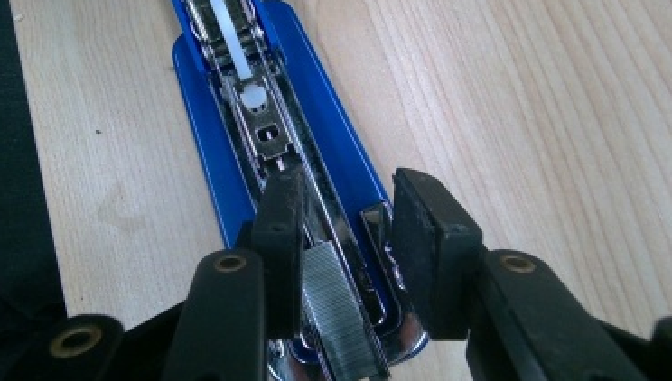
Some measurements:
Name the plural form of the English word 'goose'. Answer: Geese
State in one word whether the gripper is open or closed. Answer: Open
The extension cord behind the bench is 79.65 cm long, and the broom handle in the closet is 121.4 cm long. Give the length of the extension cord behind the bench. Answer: The extension cord behind the bench is 79.65 cm long.
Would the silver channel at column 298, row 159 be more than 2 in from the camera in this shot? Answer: yes
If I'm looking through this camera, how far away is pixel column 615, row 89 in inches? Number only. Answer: 5.8
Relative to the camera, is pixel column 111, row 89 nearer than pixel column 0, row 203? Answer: yes
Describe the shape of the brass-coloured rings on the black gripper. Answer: The brass-coloured rings are round.
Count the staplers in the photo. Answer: One stapler
